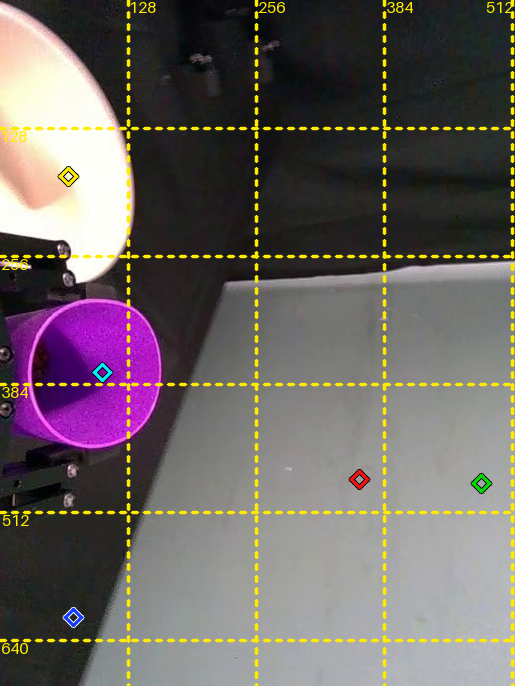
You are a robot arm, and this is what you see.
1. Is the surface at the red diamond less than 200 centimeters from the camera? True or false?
True
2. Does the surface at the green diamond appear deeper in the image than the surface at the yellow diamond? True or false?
True
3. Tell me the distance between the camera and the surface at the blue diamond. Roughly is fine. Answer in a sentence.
The distance from the camera to the surface at the blue diamond is 33 centimeters.
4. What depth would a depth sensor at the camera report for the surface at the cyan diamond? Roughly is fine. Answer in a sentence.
Measured from the camera, the surface at the cyan diamond is 17 centimeters away.
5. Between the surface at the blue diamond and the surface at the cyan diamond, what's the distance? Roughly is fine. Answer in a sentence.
A string stretched from the surface at the blue diamond to the surface at the cyan diamond would measure 27 centimeters.
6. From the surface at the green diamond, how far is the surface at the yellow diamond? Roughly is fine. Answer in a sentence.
In the real scene, the surface at the green diamond and the surface at the yellow diamond are separated by 63 centimeters, point to point.
